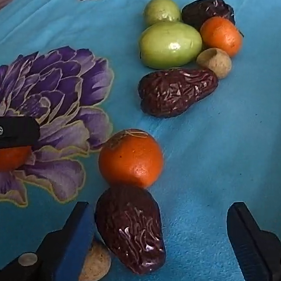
To fit around the long date at (178,90), the fingers should spread 1.2 inches.
The estimated length of the long date at (178,90) is 2.1 inches.
Of the dark date at (209,11) and the long date at (178,90), the camera is farther from the dark date.
The 3D distance between the long date at (178,90) and the small tan round fruit at (95,261) comes to 4.3 inches.
